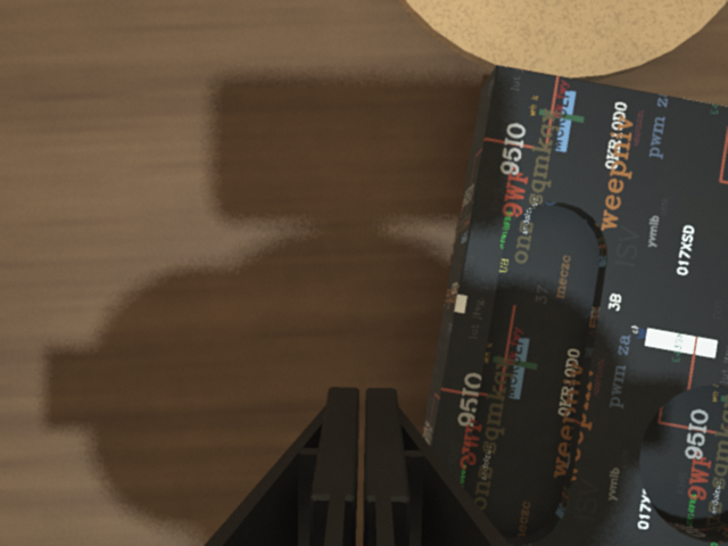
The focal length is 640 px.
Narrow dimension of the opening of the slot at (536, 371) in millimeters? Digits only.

23

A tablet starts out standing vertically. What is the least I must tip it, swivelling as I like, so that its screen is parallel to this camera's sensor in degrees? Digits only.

87

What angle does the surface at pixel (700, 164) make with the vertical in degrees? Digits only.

90

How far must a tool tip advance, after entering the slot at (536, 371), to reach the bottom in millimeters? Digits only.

4

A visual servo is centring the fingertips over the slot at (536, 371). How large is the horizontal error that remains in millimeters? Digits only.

39

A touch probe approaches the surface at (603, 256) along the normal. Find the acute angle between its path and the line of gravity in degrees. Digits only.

83

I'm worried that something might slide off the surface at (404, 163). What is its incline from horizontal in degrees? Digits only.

0

